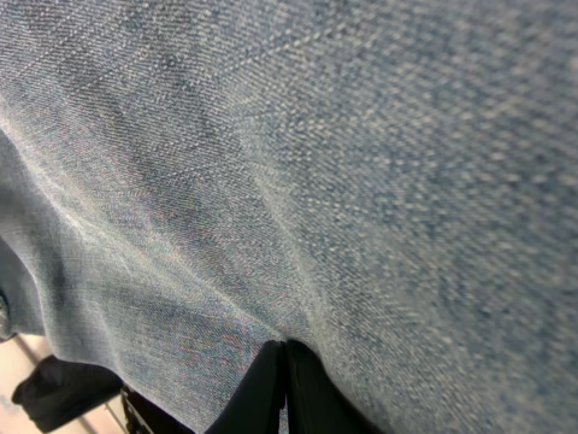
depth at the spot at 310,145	6.4 cm
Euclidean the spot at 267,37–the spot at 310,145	1.8 cm
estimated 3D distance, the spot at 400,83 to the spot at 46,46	8.6 cm
